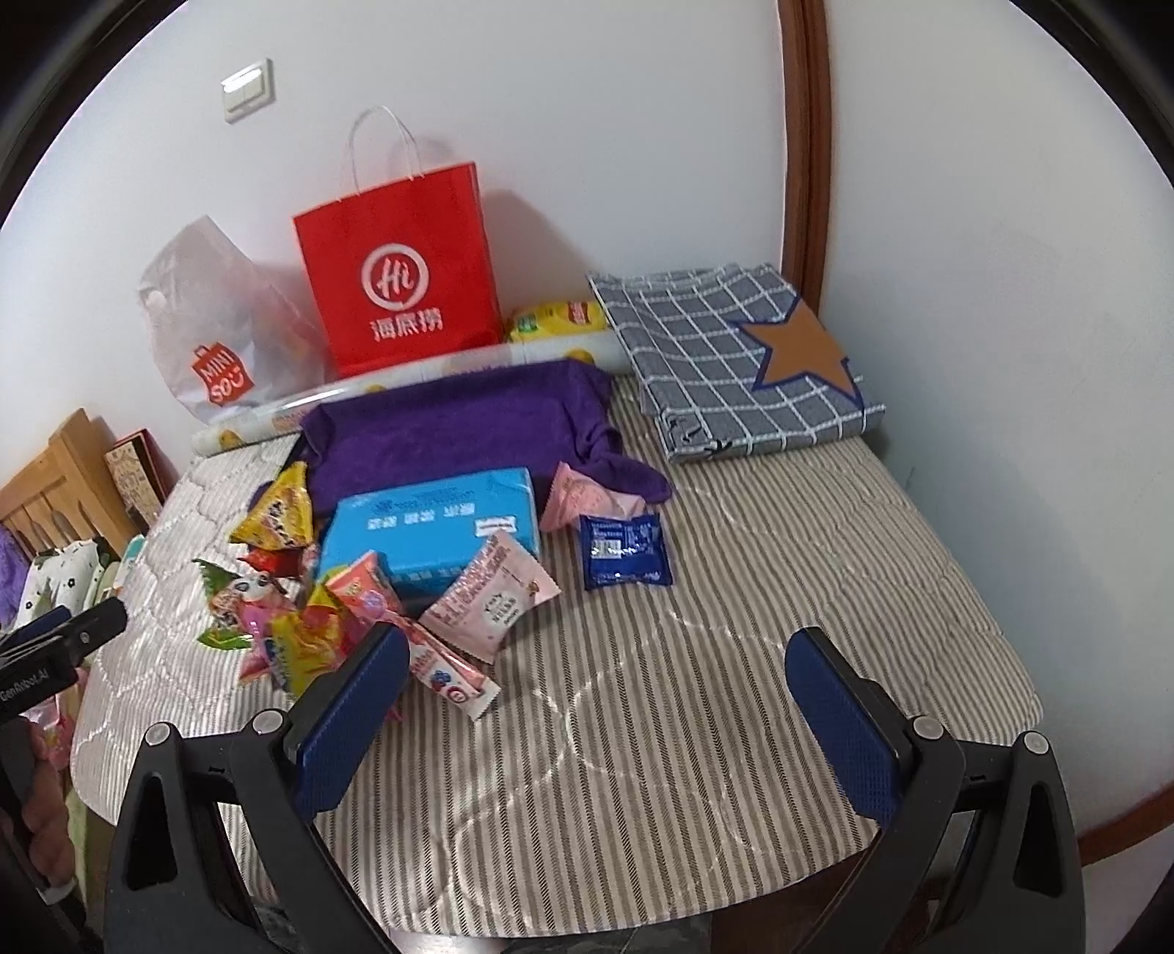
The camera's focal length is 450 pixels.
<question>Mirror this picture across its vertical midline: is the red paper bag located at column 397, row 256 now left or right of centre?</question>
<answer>right</answer>
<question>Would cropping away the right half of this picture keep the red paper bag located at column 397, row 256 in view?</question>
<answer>yes</answer>
